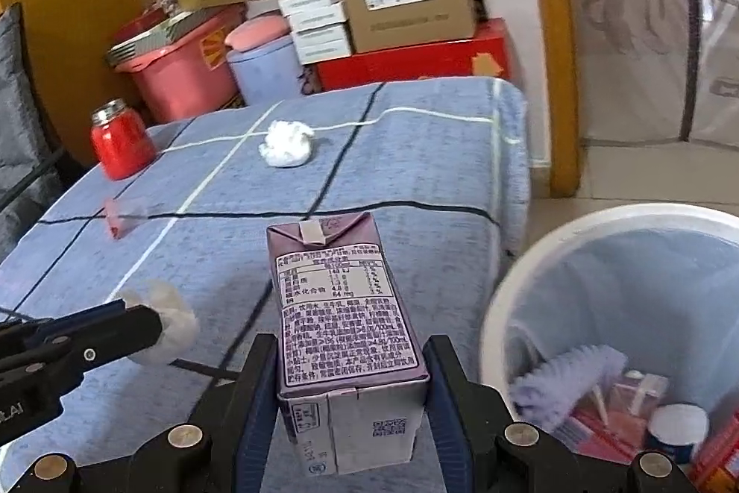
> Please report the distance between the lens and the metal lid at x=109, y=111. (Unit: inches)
In this image, the depth of the metal lid at x=109, y=111 is roughly 22.4in.
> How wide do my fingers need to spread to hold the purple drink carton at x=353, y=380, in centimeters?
The estimated width of the purple drink carton at x=353, y=380 is 3.4cm.
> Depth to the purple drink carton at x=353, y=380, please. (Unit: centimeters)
The distance between the lens and the purple drink carton at x=353, y=380 is 10.4cm.
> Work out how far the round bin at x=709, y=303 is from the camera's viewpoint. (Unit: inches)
Seen from the camera, the round bin at x=709, y=303 lies at a depth of 10.1in.
